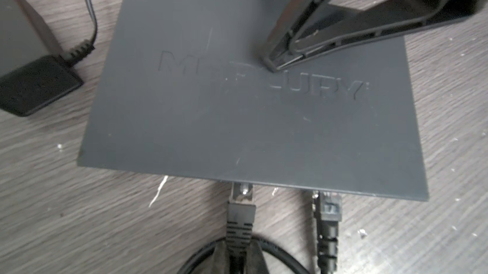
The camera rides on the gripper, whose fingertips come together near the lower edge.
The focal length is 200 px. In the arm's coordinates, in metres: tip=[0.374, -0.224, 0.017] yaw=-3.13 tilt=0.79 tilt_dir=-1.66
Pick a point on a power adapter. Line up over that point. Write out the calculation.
Power adapter: at (14, 64)
Where the gripper would land: (234, 255)
Gap right in the picture ≈ -0.100 m
Gap up in the picture ≈ 0.077 m
Picture right, in the arm's axes = (cos(yaw), sin(yaw)) = (cos(-3.13), sin(-3.13)) = (-1.000, -0.012)
Picture up, in the arm's axes = (-sin(yaw), cos(yaw)) = (0.012, -1.000)
Move = gap right × picture right + gap up × picture up = -0.100 × (-1.000, -0.012) + 0.077 × (0.012, -1.000) = (0.101, -0.076) m
Goal = tip + move = (0.374, -0.224) + (0.101, -0.076) = (0.475, -0.300) m
Length of the move = √(0.101² + (-0.076)²) = 0.126 m
Already lined up (within 0.02 m)? 0.126 ≥ 0.02, so no
